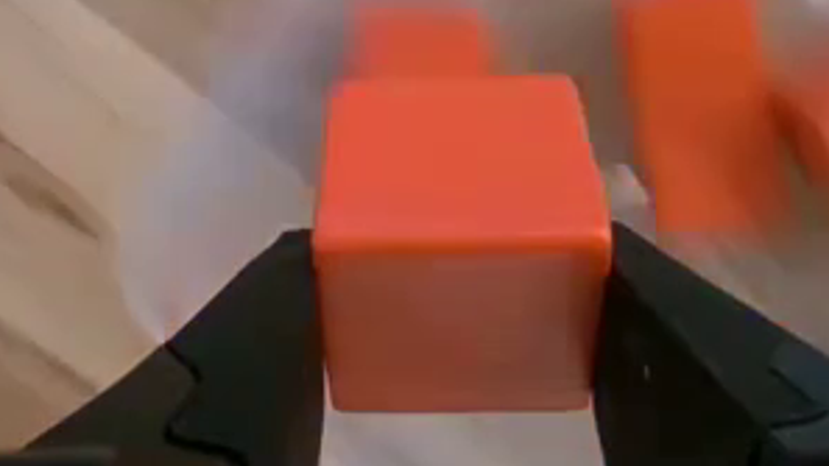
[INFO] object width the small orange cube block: 0.030 m.
